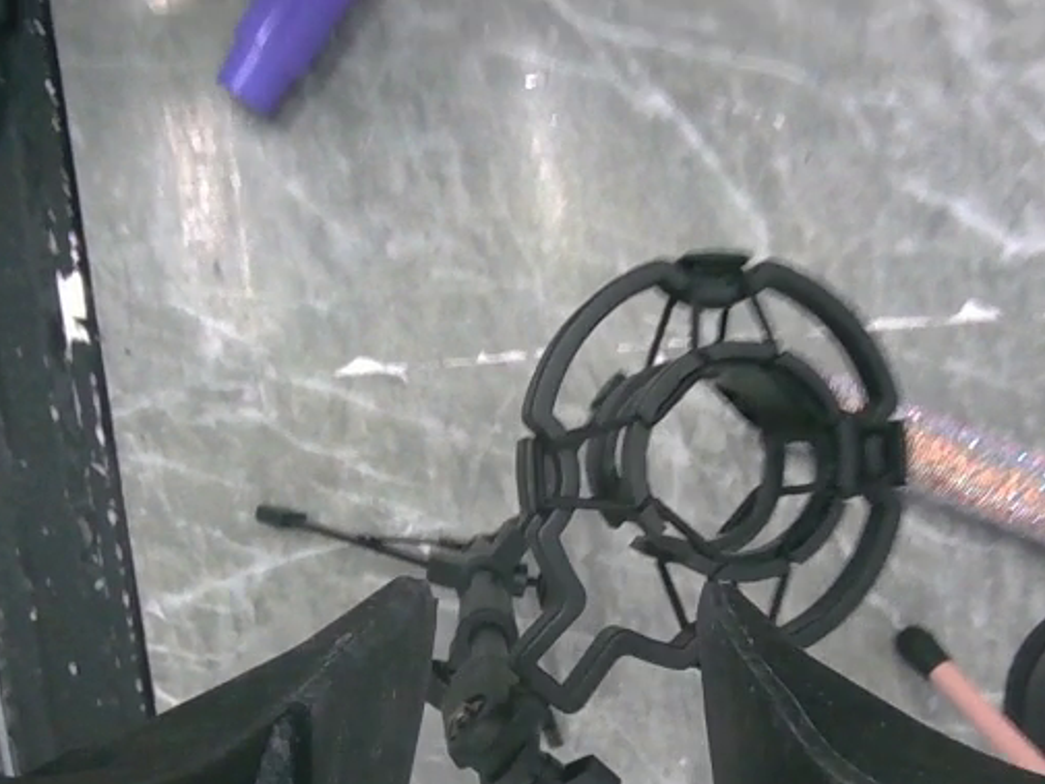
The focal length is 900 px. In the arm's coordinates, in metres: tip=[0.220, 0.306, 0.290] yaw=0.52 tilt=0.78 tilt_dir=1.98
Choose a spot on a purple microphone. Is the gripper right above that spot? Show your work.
Purple microphone: pixel (270, 69)
Going straight down, the gripper lands at: (544, 549)
Gap right in the picture ≈ -0.105 m
Gap up in the picture ≈ 0.172 m
Picture right, in the arm's axes = (cos(yaw), sin(yaw)) = (cos(0.52), sin(0.52)) = (0.868, 0.497)
Picture up, in the arm's axes = (-sin(yaw), cos(yaw)) = (-0.497, 0.868)
Move = gap right × picture right + gap up × picture up = -0.105 × (0.868, 0.497) + 0.172 × (-0.497, 0.868) = (-0.177, 0.097) m
New position = tip + move = (0.220, 0.306) + (-0.177, 0.097) = (0.043, 0.403) m
Distance to move = √((-0.177)² + 0.097²) = 0.202 m
Lined up (within 0.02 m)? 0.202 ≥ 0.02, so no
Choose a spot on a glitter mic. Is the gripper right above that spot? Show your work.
Glitter mic: pixel (988, 478)
Going straight down, the gripper lands at: (544, 549)
Gap right in the picture ≈ 0.220 m
Gap up in the picture ≈ -0.005 m, after correcting for the viewing angle (in raw pixels, the point is above the landing spot)
Picture right, in the arm's axes = (cos(yaw), sin(yaw)) = (cos(0.52), sin(0.52)) = (0.868, 0.497)
Picture up, in the arm's axes = (-sin(yaw), cos(yaw)) = (-0.497, 0.868)
Move = gap right × picture right + gap up × picture up = 0.220 × (0.868, 0.497) + (-0.005) × (-0.497, 0.868) = (0.193, 0.105) m
New position = tip + move = (0.220, 0.306) + (0.193, 0.105) = (0.413, 0.411) m
Distance to move = √(0.193² + 0.105²) = 0.220 m
Lined up (within 0.02 m)? 0.220 ≥ 0.02, so no
